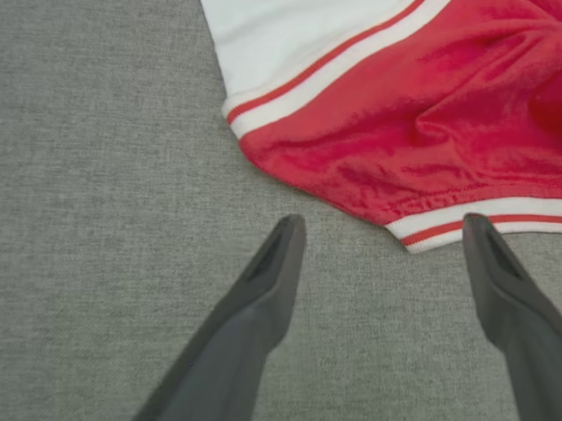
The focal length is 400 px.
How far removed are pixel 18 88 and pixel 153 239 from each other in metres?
0.081

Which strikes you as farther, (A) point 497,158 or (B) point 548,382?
(A) point 497,158

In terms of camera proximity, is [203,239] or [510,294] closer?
[510,294]

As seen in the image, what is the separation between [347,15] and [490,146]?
0.285 ft

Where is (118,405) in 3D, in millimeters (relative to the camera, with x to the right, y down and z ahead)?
(-52, 64, 144)

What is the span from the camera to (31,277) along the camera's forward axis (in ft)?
0.504

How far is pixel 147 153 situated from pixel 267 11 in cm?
7.9

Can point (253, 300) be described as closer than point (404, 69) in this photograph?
Yes

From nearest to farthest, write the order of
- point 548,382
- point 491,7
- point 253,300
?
point 548,382
point 253,300
point 491,7

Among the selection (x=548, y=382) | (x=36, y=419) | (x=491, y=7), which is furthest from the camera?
(x=491, y=7)

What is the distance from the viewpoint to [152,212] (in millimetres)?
158

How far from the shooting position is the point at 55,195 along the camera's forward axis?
16.0 cm

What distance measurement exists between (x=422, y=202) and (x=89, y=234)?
0.395 feet

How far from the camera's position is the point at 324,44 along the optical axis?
164 millimetres

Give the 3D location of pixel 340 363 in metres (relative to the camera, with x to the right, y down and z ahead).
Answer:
(0.022, 0.056, 0.144)

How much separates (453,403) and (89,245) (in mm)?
144

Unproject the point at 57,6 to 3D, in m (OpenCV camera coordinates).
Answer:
(-0.092, -0.086, 0.183)

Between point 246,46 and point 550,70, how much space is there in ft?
0.412

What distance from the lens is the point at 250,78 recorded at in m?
0.167

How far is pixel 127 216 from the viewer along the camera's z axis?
0.158 metres

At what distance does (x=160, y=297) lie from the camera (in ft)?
0.495

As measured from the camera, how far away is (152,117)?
16.8cm

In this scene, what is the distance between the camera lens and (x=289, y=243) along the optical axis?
0.093m
